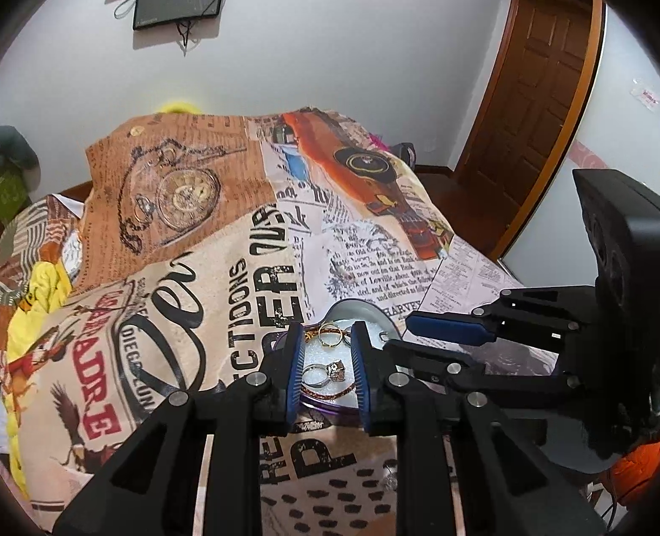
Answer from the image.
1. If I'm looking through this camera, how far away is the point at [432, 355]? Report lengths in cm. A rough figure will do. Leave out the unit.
12
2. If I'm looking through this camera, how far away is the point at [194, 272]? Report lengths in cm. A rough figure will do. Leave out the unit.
26
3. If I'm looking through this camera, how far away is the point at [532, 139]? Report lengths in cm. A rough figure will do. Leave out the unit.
120
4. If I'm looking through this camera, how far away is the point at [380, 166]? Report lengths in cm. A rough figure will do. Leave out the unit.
61
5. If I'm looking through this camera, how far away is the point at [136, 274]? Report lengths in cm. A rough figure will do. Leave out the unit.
32
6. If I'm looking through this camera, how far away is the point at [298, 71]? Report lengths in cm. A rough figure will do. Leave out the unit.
104
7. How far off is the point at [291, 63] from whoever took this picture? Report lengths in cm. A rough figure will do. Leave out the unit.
99
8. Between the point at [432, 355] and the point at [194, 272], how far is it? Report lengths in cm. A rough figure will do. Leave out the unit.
25
